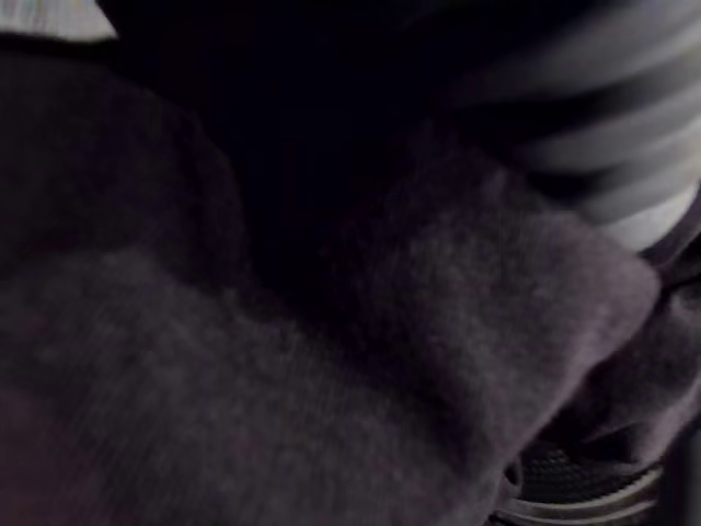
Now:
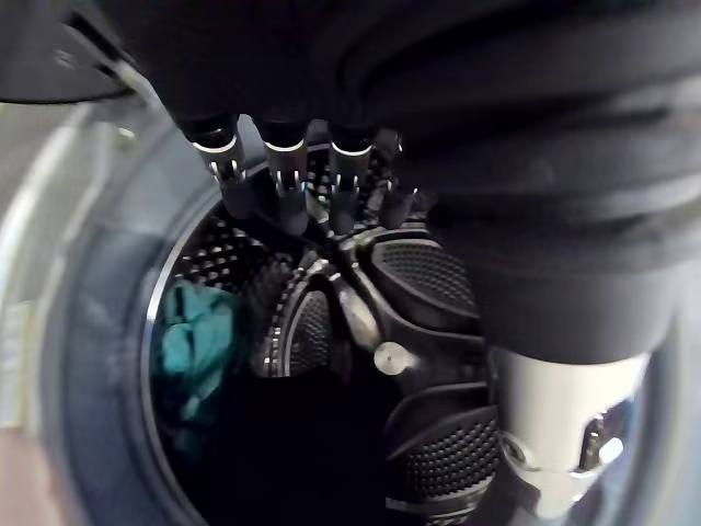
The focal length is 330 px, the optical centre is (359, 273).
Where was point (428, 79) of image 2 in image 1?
on the gripper
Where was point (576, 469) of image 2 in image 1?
moved
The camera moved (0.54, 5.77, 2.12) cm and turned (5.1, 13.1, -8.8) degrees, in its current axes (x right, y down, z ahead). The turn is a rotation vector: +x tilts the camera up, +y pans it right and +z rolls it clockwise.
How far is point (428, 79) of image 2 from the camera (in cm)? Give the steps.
Same point in image 1: it moves with the camera, so can't triangulate
Depth by eye ≈ 5.2 cm
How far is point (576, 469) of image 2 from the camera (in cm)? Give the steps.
Same point in image 1: it moved, so can't triangulate
Depth by eye ≈ 9.1 cm
